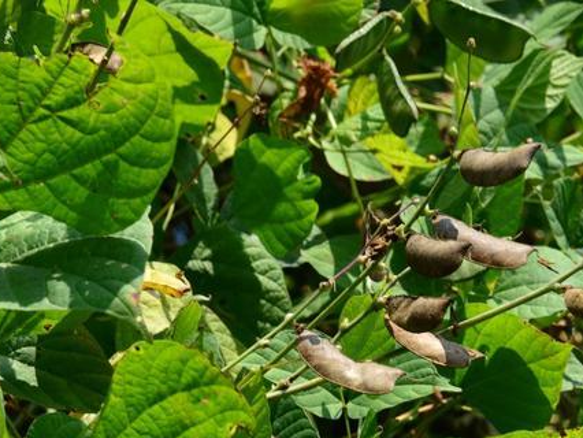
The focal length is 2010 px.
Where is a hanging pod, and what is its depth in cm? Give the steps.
Position in the image: (345, 366)
Edge pixels: (297, 345), (392, 388)
Size in pixels = √((392 − 297)² + (388 − 345)²) = 104 px
Real size ≈ 4.8 cm
Depth = focal length × real size / size in pixels = 2010 × 4.8 / 104 = 92.8 cm
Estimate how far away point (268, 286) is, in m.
1.117
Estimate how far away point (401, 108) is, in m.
1.103
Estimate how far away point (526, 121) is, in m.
1.226
